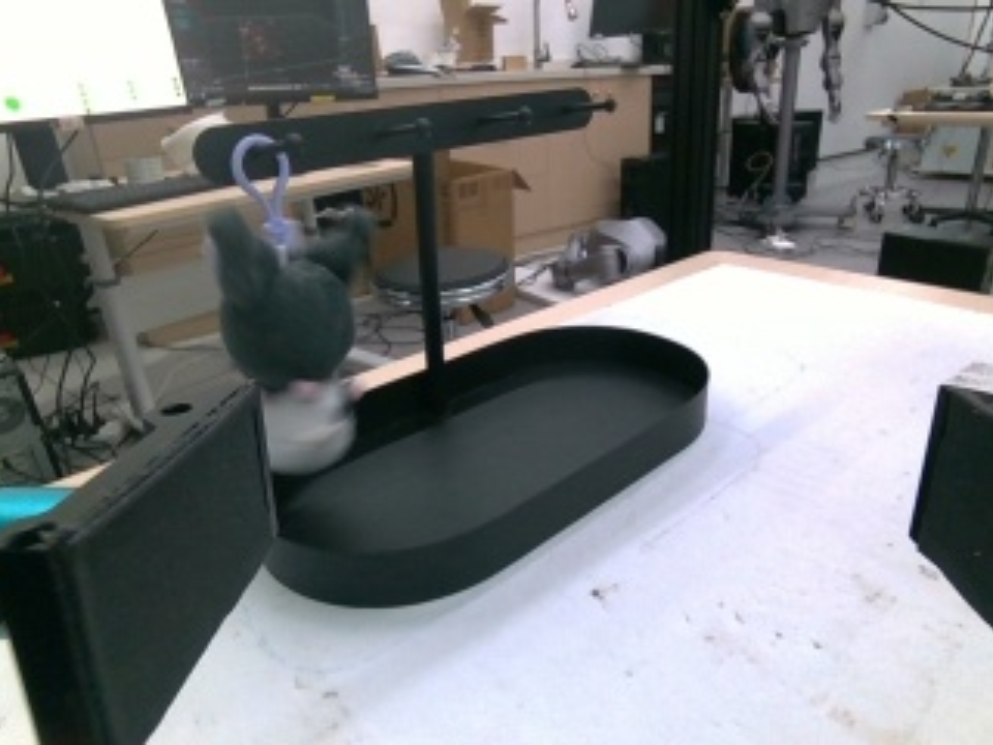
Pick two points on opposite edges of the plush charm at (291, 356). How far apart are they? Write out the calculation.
Actual size ≈ 11.1 cm
Edges: (291, 252), (291, 473)
Size in pixels = 473 - 252 = 221 px
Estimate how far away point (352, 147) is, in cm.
33.0
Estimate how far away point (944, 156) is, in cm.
424.2
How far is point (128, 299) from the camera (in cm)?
163.1
